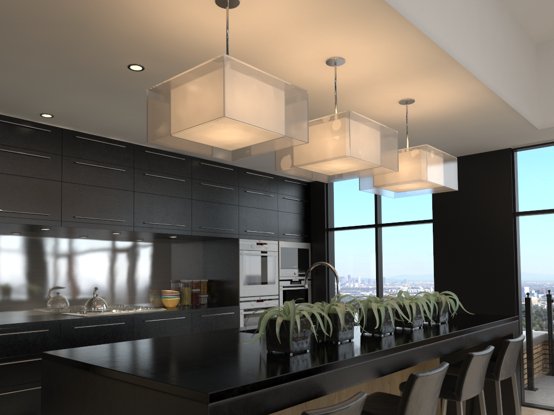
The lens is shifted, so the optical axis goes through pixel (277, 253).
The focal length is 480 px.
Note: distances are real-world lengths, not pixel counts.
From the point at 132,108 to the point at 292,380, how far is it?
2.90 m

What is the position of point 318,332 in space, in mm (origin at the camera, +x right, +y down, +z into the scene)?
(215, 404, 2444)

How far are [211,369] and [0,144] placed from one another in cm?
320

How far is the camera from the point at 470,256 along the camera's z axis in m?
5.35

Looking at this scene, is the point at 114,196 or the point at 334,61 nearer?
the point at 334,61

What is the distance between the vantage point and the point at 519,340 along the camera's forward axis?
3277 millimetres

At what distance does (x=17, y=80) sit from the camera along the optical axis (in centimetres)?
322

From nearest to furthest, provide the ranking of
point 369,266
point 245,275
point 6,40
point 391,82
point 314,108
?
1. point 6,40
2. point 391,82
3. point 314,108
4. point 245,275
5. point 369,266

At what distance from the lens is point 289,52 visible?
285 cm

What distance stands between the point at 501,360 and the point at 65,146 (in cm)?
392

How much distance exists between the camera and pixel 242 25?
8.30 ft

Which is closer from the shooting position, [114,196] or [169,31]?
[169,31]

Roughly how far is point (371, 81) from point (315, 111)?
2.25 feet

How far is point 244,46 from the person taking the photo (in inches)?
109

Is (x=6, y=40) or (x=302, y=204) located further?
(x=302, y=204)

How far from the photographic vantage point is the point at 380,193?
3.86 meters

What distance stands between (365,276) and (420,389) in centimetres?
420

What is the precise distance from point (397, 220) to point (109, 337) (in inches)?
146

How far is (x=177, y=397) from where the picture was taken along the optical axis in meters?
1.50

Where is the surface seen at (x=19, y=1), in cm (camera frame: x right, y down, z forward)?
(-124, -121, 230)

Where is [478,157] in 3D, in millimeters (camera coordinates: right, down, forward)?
(2246, -1068, 5323)

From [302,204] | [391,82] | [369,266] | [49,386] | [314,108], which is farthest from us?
[302,204]

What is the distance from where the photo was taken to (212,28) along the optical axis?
2567 mm
